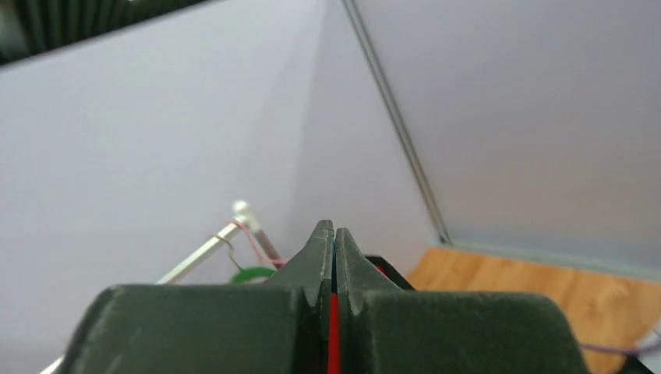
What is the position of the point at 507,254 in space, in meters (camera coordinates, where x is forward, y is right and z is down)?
(1.054, 0.537, 0.201)

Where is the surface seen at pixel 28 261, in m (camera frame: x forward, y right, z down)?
(0.532, -0.493, 0.114)

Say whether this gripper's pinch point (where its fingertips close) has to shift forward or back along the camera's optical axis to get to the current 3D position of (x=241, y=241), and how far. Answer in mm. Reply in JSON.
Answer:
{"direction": "forward", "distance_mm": 472}

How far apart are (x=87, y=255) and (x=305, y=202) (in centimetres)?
46.4

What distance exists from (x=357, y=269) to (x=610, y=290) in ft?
3.110

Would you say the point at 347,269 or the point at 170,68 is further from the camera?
the point at 170,68

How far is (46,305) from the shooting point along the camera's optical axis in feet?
1.801

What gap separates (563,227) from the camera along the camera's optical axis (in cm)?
90.5

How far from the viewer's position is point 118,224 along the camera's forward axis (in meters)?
0.609

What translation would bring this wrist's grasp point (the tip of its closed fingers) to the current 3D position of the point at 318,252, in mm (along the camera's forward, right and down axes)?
(-43, -5, 1)

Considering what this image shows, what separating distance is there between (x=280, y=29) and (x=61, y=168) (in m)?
0.543

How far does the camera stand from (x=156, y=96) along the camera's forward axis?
645 millimetres

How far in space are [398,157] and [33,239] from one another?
90.1 cm

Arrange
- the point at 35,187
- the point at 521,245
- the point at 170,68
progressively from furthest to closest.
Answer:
1. the point at 521,245
2. the point at 170,68
3. the point at 35,187

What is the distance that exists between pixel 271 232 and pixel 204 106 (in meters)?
0.321

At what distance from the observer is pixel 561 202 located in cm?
86.7

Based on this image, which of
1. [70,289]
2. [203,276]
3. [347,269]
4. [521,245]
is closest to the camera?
[347,269]

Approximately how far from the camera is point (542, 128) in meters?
0.796

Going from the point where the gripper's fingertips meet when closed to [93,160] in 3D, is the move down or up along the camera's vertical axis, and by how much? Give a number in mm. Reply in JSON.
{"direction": "up", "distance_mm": 72}

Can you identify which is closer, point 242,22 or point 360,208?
point 242,22

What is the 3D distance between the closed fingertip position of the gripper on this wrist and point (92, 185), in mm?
608

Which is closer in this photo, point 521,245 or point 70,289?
point 70,289

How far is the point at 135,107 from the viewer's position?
622 millimetres

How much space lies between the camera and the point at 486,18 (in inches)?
29.08

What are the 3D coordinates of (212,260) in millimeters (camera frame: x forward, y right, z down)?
(720, -266, 151)

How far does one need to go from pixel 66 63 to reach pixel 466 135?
905 mm

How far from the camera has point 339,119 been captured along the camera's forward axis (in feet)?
3.052
